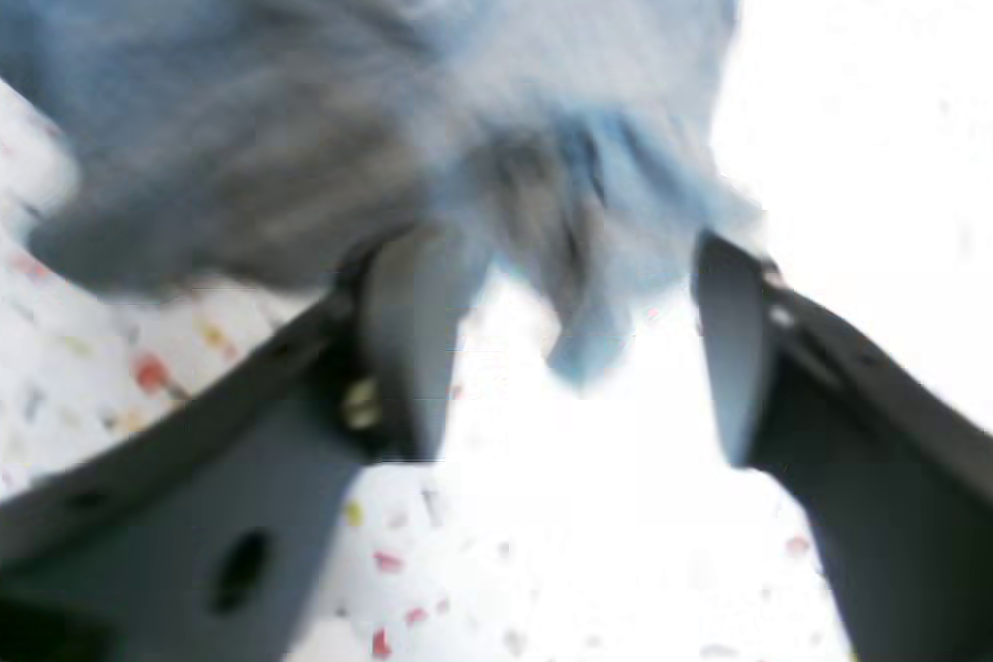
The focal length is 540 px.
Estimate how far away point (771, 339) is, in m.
0.086
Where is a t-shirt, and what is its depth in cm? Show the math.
Location: (335, 106)
Opposite edges: (78, 168), (715, 168)
Size in the image = 715 - 78 = 637 px
Physical size ≈ 28.0 cm
Distance = focal length × physical size / size in the image = 540 × 28.0 / 637 = 23.7 cm
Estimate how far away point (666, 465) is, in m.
0.259
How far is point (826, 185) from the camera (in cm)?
27.1
